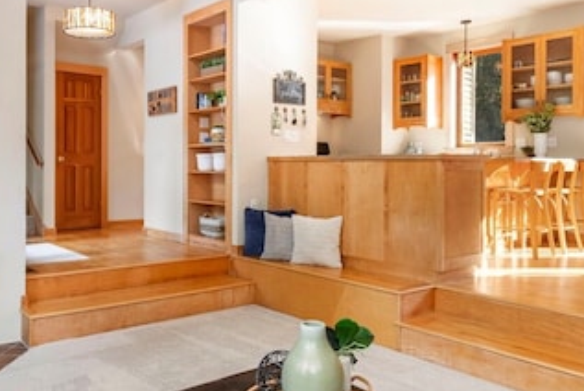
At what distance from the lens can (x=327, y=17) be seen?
6507 millimetres

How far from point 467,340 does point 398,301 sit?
491 mm

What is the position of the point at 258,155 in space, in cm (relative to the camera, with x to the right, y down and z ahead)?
(-35, -39, 528)

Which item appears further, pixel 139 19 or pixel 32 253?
pixel 139 19

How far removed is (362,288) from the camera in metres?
4.09

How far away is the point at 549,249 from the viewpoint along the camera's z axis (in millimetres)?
5574

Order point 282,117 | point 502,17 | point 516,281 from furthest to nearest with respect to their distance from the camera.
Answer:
point 502,17 → point 282,117 → point 516,281

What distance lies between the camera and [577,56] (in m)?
6.24

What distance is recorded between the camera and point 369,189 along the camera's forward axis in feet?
15.1

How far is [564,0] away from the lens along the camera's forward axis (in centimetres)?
631

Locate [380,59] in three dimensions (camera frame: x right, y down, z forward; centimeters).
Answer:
(119, -192, 782)

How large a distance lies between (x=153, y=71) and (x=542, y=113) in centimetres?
436

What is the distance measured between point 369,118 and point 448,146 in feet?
3.69

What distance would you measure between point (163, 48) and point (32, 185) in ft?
7.66

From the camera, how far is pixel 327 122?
27.0ft

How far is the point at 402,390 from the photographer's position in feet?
10.5

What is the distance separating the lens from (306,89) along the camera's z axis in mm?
5621

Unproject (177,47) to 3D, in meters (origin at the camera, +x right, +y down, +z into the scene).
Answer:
(-1.27, -1.64, 5.76)

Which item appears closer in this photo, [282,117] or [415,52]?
[282,117]

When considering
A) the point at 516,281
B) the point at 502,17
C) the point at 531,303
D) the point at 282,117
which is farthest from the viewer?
the point at 502,17

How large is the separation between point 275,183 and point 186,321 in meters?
1.70

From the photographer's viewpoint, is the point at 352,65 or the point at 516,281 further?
the point at 352,65

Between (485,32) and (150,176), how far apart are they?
15.1 feet
